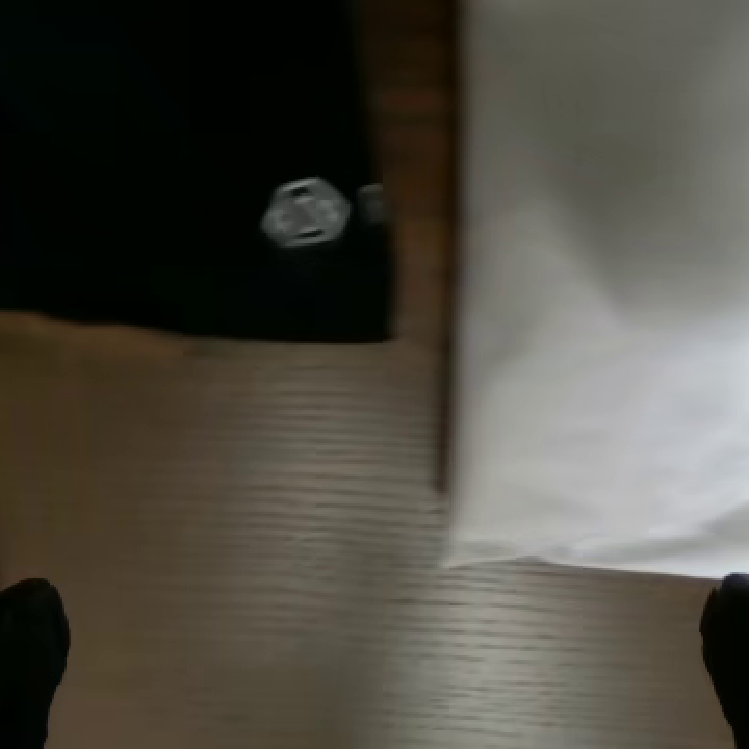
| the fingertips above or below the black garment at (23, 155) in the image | Below. |
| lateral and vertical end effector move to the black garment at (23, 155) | Left by 87mm; up by 49mm. |
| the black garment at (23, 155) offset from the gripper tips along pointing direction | 97mm. |
